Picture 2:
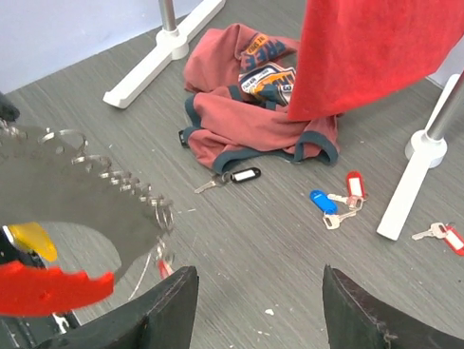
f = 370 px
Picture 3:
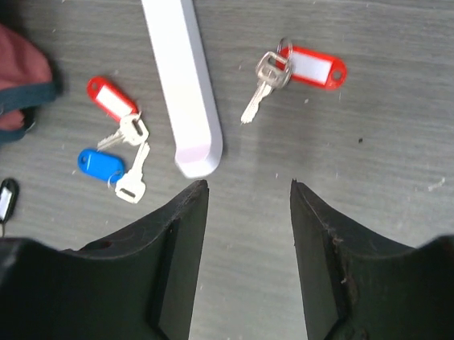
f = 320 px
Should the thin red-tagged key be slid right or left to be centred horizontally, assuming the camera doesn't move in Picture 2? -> left
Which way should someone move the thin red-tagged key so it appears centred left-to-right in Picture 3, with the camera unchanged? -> right
